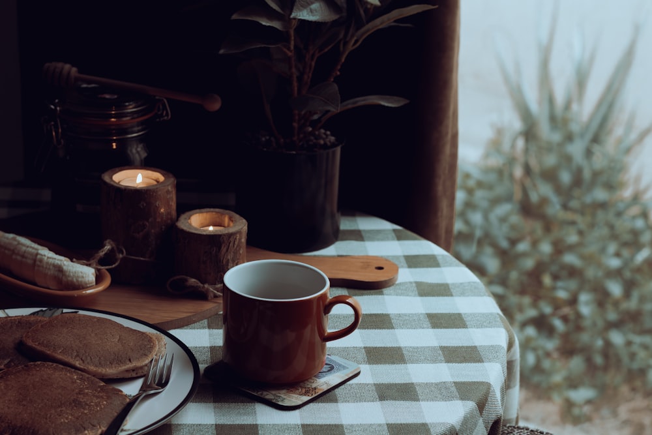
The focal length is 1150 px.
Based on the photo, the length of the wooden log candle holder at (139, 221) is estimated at 10 centimeters.
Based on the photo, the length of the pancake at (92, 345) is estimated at 11 centimeters.
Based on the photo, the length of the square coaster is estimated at 12 centimeters.
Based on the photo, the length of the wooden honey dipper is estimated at 18 centimeters.
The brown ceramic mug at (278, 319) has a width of 9 centimeters.
